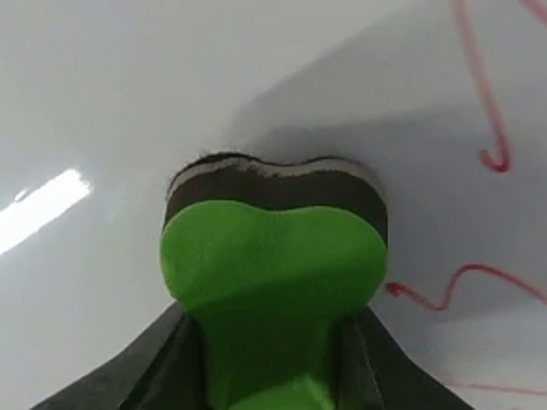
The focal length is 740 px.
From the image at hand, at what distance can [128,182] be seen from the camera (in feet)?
0.460

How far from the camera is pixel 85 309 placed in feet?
0.550

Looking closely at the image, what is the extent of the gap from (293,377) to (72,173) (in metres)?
0.057

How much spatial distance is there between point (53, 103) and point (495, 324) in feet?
0.297

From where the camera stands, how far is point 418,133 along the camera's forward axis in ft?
0.382

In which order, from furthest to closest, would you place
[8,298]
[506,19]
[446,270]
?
[8,298], [446,270], [506,19]

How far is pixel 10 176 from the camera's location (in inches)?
5.83

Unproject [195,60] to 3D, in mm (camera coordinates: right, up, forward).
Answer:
(-13, 23, 120)

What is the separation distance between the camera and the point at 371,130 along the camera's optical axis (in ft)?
0.388

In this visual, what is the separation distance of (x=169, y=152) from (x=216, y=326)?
33 mm

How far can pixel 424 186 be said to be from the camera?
12.2 centimetres

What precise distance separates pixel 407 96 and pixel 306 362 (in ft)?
0.158

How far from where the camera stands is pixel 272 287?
0.118m

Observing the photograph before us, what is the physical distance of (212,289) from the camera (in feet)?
0.387

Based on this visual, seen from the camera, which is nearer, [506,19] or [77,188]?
[506,19]

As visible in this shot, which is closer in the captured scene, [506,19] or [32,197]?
[506,19]

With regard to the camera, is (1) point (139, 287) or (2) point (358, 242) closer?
(2) point (358, 242)

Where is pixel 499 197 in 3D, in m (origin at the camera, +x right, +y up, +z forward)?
(0.037, 0.001, 0.119)

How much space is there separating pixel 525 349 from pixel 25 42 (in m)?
0.106

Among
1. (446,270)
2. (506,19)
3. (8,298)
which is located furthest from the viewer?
(8,298)

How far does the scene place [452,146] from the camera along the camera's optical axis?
116mm

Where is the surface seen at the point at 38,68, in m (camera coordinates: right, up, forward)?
(-0.041, 0.024, 0.130)

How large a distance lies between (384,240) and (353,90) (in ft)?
0.078
